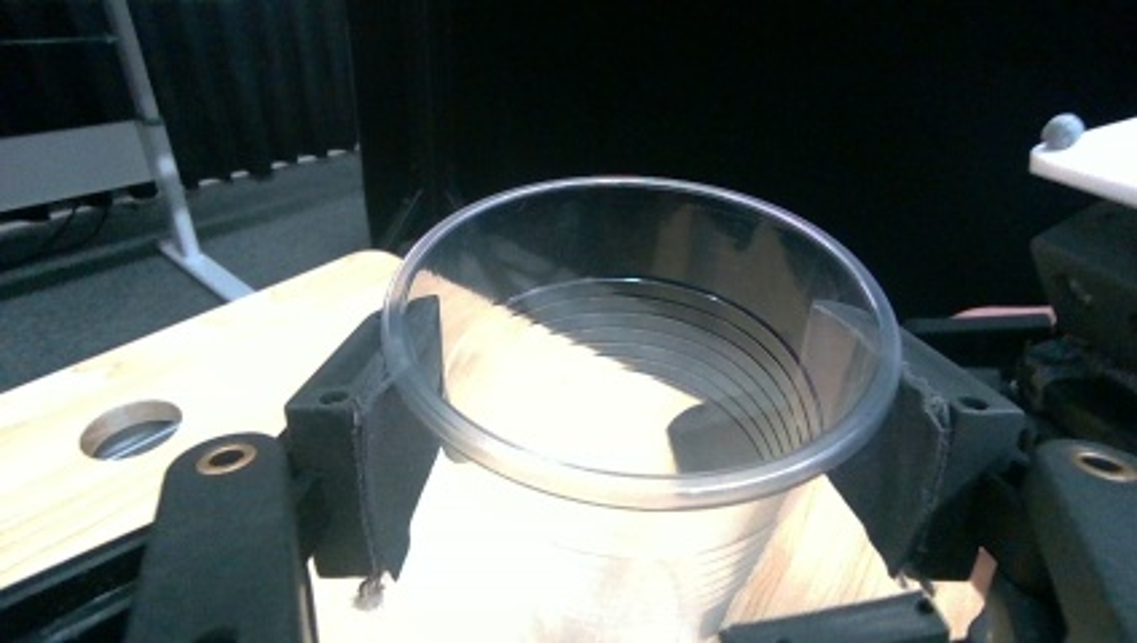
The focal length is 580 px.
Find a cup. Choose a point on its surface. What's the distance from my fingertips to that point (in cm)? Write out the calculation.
Where the fingertips would meet: at (618, 360), depth: about 11.4 cm
Cup: at (669, 349), depth: about 14.1 cm
Forward = object depth - fingertip depth = 14.1 - 11.4 = 2.7 cm
Right of the fingertips: about 1.5 cm
Down from the fingertips: about -0.1 cm
Distance = sqrt(forward^2 + right^2 + down^2) = sqrt(2.7^2 + 1.5^2 + (-0.1)^2) = 3.1 cm
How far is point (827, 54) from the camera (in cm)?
88.8
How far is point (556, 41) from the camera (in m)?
1.182
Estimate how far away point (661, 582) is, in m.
0.075
